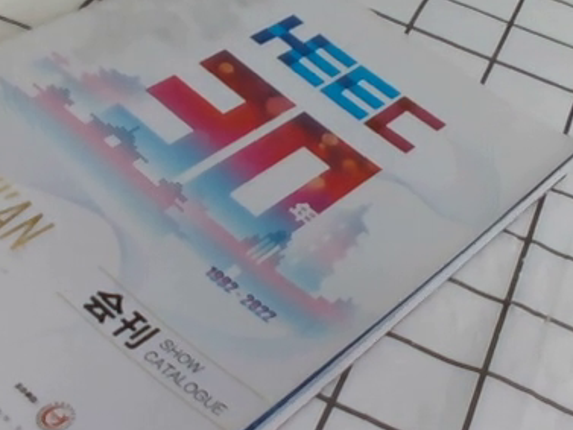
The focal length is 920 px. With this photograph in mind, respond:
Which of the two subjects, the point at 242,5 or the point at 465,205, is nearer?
the point at 465,205

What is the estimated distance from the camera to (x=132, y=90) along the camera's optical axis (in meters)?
0.40

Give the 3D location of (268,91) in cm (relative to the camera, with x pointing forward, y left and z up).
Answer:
(41.9, 0.8, 5.5)

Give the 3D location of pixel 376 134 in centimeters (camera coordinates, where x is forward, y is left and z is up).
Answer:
(41.3, -4.0, 3.6)

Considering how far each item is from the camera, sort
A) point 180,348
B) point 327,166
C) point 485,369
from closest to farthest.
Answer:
point 180,348, point 485,369, point 327,166

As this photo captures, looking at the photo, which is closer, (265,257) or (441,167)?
(265,257)

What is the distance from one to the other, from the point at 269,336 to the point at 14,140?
0.432 ft

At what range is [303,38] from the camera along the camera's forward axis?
45.3 centimetres

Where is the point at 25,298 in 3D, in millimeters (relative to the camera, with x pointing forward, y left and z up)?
(318, 89, -29)

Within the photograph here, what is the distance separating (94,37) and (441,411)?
0.23 metres

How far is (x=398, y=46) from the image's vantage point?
46.6 centimetres

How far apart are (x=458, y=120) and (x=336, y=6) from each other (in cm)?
9.7

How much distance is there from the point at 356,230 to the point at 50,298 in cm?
12.2

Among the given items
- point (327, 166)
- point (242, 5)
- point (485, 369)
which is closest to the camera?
point (485, 369)

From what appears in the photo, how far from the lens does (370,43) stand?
0.46 metres

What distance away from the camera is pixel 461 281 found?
37.4cm

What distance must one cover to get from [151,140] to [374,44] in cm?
13.9

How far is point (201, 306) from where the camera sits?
32.8 cm

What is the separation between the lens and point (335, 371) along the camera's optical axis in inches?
12.87

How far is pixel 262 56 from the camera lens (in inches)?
17.19

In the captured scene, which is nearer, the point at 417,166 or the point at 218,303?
the point at 218,303

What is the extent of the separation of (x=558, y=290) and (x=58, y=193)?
0.20 m

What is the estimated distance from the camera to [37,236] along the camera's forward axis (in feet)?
1.11
